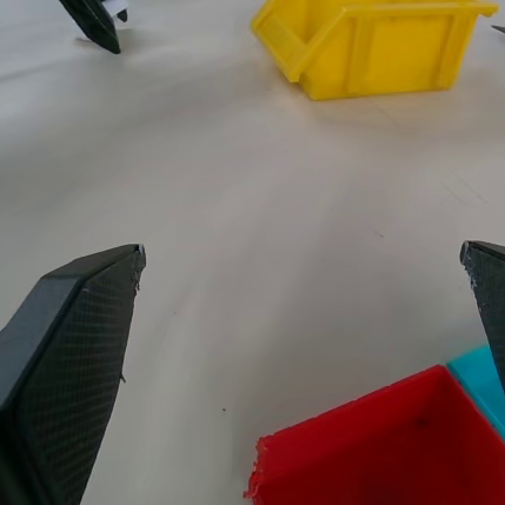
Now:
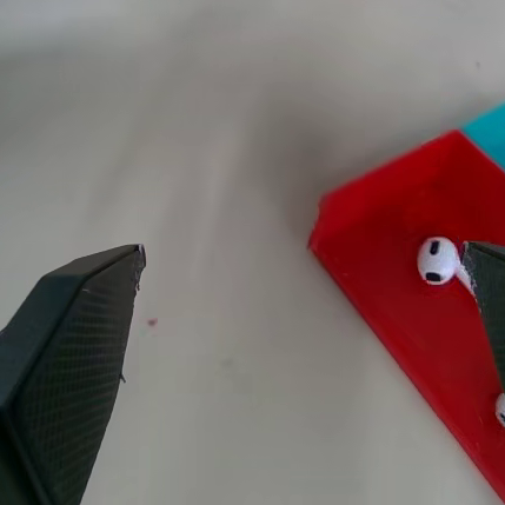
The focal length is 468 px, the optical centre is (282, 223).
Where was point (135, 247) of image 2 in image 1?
on the gripper
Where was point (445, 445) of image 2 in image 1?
out of view
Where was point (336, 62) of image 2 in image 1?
[337, 252]
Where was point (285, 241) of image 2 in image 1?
[228, 472]
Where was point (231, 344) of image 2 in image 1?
out of view
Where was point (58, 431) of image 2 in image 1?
on the gripper
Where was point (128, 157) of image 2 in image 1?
hidden
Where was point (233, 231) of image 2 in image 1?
[170, 447]
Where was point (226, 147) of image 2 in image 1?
[193, 337]
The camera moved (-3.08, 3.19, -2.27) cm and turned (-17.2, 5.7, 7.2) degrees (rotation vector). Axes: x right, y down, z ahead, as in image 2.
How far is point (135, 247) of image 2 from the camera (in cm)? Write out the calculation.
Match in image 1: it moves with the camera, so can't triangulate
Depth ≈ 10.1 cm
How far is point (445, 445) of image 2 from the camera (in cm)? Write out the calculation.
Match in image 1: out of view, so can't triangulate
Depth ≈ 16.9 cm
